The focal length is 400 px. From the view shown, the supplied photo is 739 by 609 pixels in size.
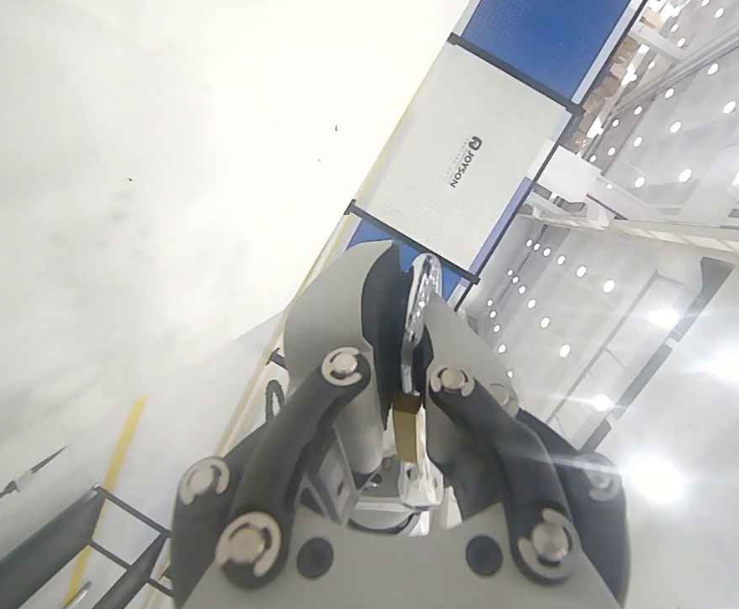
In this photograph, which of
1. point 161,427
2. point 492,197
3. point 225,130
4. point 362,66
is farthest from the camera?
point 492,197

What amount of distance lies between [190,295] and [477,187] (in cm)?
289.4

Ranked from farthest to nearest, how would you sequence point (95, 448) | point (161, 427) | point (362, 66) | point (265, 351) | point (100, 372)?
point (265, 351) → point (161, 427) → point (95, 448) → point (362, 66) → point (100, 372)

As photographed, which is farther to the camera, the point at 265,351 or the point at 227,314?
the point at 265,351

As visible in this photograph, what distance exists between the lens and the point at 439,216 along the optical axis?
3091mm

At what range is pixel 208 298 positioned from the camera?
1.326ft

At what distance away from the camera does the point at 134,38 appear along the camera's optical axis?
170mm

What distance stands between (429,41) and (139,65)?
0.472 meters

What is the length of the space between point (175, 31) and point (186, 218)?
127 millimetres

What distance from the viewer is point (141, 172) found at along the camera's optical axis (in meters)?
0.223

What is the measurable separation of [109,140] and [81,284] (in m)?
0.087

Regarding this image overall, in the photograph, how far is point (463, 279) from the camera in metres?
3.168

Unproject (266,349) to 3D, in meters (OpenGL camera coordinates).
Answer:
(-0.945, -0.411, -3.837)

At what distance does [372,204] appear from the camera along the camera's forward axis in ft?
10.703

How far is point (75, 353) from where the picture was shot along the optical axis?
27.0 cm

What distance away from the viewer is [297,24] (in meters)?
0.259

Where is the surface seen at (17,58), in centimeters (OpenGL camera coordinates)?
(-12.3, 8.5, -13.8)

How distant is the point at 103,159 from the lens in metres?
0.197

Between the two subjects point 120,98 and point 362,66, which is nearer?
point 120,98

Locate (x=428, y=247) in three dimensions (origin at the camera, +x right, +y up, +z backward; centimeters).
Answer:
(47.7, 46.0, -318.0)

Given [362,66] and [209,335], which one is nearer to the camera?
[362,66]

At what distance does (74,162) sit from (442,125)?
3.105m

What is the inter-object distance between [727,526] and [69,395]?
5594 millimetres
